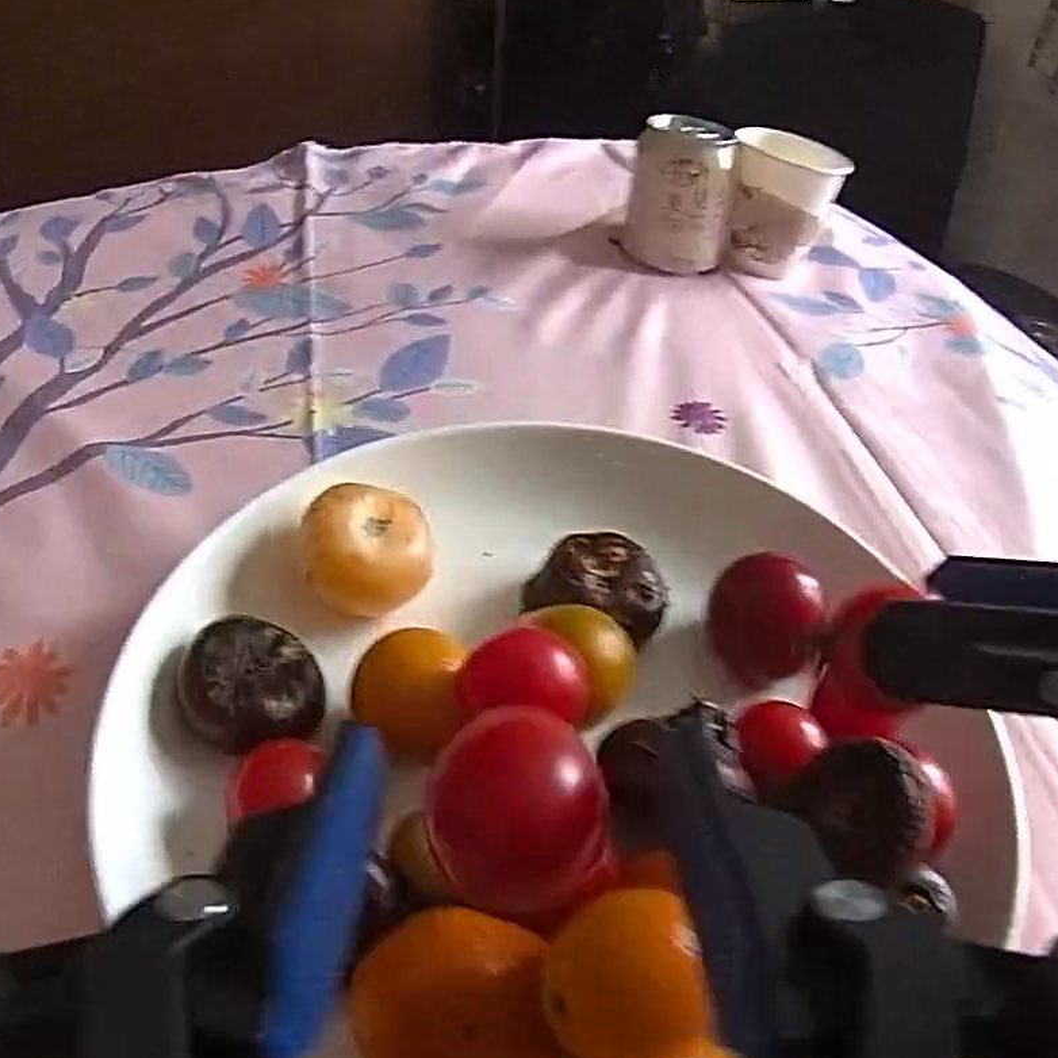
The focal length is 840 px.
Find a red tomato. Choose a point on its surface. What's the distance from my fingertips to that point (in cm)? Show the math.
Where the fingertips would meet: pixel (517, 757), depth ~ 13.1 cm
Red tomato: pixel (517, 813), depth ~ 15.2 cm
Ahead = object depth - fingertip depth = 15.2 - 13.1 = 2.1 cm
Right of the fingertips ~ 0.0 cm
Down from the fingertips ~ 1.7 cm
Total distance = sqrt(ahead**2 + right**2 + down**2) = sqrt(2.1**2 + 0.0**2 + 1.7**2) = 2.7 cm
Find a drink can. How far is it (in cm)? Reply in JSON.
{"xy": [679, 191], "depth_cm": 45.5}
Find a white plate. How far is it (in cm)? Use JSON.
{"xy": [145, 800], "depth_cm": 19.0}
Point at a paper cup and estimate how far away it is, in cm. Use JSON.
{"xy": [788, 198], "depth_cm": 46.1}
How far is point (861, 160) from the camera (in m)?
1.28
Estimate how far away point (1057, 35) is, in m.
1.08
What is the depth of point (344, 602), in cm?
24.2
